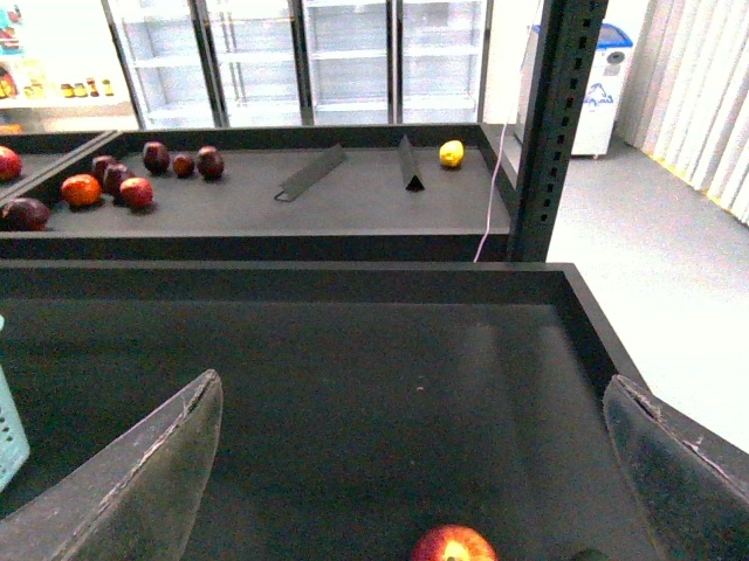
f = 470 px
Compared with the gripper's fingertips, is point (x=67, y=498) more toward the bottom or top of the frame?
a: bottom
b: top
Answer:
a
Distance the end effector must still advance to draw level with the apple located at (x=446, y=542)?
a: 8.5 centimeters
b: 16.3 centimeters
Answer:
b
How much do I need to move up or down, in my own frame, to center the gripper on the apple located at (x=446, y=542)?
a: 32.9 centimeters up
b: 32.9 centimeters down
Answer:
b
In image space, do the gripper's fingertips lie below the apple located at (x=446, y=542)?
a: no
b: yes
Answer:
a
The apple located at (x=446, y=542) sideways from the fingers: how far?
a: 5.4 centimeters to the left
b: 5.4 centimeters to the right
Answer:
b
